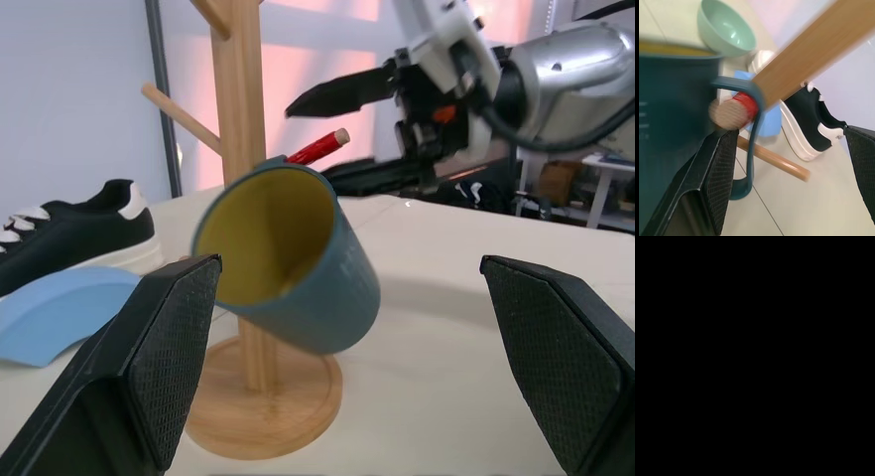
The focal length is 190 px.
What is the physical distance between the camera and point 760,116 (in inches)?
4.12

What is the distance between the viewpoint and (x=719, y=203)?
70mm

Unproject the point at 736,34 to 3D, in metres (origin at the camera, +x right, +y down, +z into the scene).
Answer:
(-0.045, -0.180, 0.421)

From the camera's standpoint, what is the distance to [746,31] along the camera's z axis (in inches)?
16.82

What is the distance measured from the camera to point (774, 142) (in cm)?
37.7

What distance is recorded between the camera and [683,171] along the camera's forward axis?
0.064 m

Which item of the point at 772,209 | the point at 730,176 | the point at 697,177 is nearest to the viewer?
the point at 697,177

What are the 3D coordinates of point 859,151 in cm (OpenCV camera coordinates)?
(4.5, 1.5, 8.2)

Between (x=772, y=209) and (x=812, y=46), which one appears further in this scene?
(x=772, y=209)

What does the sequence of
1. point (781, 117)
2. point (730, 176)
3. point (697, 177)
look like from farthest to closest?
point (781, 117) → point (730, 176) → point (697, 177)

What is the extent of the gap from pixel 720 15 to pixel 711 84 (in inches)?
14.98

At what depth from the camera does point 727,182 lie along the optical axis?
0.079 metres

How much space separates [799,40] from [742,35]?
0.355m

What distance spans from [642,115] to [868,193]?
9.3cm

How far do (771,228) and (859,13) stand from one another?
26.6 cm

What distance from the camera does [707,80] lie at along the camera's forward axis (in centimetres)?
8.7

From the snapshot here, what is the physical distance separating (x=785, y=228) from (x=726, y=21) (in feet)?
1.331

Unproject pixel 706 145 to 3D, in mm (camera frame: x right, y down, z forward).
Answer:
(-19, 10, 73)

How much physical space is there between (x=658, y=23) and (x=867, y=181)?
389mm

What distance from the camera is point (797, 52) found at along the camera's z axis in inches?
4.10

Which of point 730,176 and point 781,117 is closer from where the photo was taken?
point 730,176

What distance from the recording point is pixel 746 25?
0.429 metres
